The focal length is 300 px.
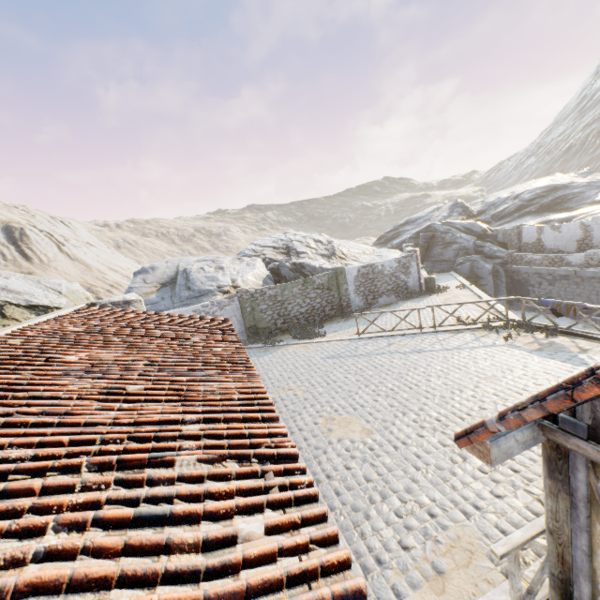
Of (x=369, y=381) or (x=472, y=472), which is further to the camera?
(x=369, y=381)

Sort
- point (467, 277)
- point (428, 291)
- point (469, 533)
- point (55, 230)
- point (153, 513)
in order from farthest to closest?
point (55, 230)
point (467, 277)
point (428, 291)
point (469, 533)
point (153, 513)

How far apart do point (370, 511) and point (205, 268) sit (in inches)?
702

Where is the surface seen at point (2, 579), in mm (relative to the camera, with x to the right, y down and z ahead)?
(-1479, 1390, 1490)

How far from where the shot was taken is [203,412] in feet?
11.4

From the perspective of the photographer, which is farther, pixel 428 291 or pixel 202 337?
pixel 428 291

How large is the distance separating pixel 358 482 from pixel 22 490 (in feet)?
19.2

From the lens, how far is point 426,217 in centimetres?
3662

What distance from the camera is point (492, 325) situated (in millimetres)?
13078

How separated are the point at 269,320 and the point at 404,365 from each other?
9204mm

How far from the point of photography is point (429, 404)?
334 inches

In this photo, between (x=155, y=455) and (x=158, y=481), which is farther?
(x=155, y=455)

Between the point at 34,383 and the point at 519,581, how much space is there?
6.30 m

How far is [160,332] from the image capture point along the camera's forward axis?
691 cm

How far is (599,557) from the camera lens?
2756 mm

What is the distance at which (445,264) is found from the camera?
1096 inches

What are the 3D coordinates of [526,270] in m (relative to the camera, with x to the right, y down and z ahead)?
(17.75, -2.31, 23.52)

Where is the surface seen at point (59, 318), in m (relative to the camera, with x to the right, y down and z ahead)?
(-5.54, 0.42, 6.91)

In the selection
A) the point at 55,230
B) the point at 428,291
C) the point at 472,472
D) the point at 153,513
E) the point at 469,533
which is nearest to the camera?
the point at 153,513

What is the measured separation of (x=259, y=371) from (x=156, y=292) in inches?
411

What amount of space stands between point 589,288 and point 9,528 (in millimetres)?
26935

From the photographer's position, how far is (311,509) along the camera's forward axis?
2215 mm

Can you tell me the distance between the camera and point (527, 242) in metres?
24.4
